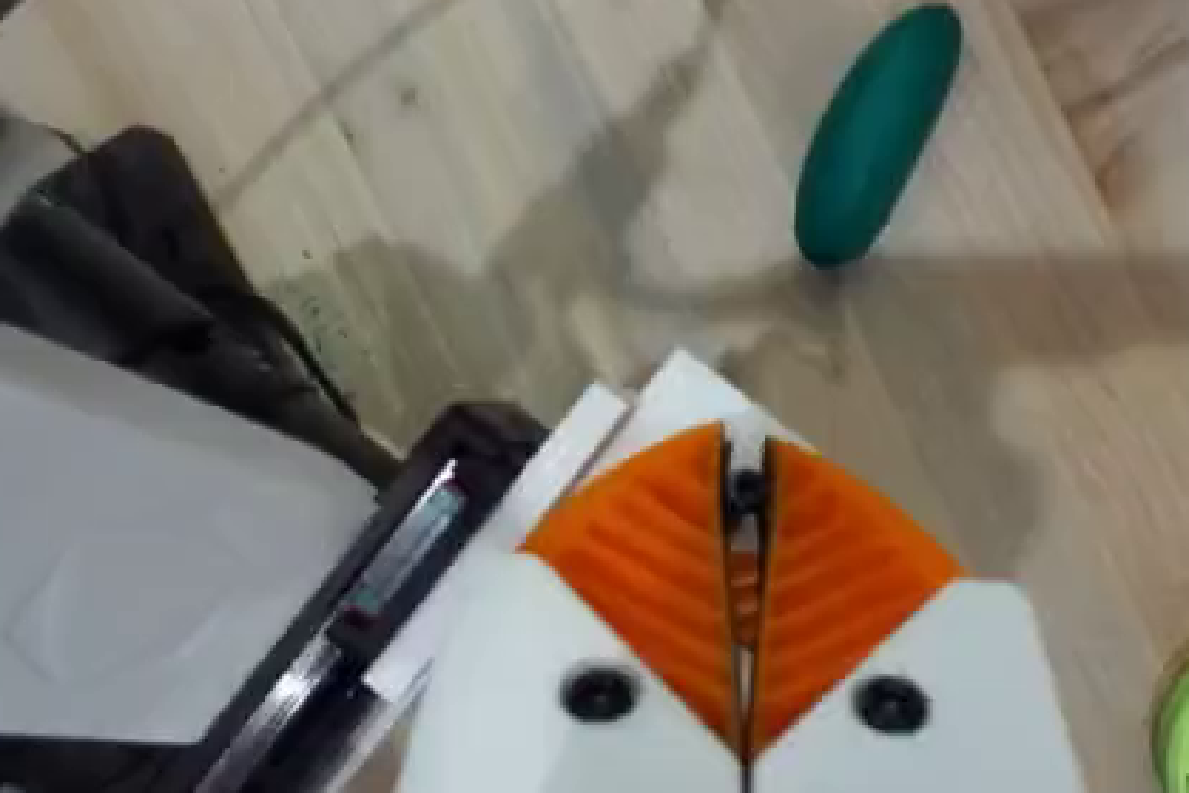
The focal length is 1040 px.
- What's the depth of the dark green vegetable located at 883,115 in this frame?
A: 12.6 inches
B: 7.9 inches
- A
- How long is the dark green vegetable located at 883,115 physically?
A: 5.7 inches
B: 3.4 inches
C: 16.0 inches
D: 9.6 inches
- B
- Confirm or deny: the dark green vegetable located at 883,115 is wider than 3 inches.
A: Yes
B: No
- B
